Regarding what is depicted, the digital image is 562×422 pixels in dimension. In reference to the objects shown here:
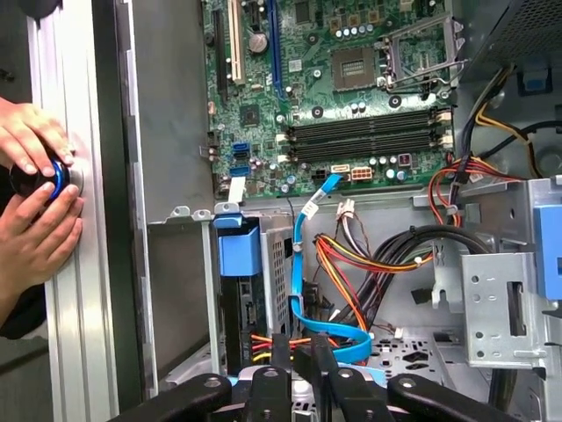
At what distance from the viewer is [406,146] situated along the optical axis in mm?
322

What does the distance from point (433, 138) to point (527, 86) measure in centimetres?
9.6

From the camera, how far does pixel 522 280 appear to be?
177 mm

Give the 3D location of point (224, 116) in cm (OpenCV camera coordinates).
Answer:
(-6.1, -10.7, 37.4)

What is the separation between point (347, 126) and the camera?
13.24 inches

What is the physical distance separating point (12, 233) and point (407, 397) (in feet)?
1.534

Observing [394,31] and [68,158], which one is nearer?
[394,31]

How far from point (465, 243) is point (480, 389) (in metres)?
0.101

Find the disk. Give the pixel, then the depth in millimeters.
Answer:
(238, 308), 227 millimeters

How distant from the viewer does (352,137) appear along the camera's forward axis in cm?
33.7

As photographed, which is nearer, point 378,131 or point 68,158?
point 378,131

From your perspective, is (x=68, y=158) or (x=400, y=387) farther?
(x=68, y=158)

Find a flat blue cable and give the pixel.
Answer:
[297, 271]

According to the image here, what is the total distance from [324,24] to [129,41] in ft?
0.656

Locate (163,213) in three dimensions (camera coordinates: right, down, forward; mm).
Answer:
(-101, -2, 299)

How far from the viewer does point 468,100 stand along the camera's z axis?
0.321 m

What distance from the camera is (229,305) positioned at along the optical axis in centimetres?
22.9

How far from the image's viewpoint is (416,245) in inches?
11.55

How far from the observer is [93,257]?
444 millimetres
